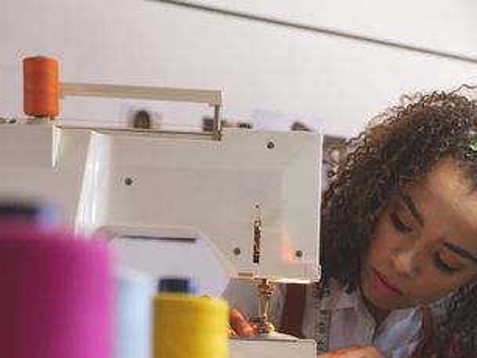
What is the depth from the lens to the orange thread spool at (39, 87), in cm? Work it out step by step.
Edges: (41, 55), (40, 118)
True size across the line of sight ≈ 6.5 cm
Apparent size = √((41 − 40)² + (118 − 55)²) = 63 px
Focal length ≈ 880 px
Depth = focal length × true size / apparent size = 880 × 6.5 / 63 = 90.8 cm
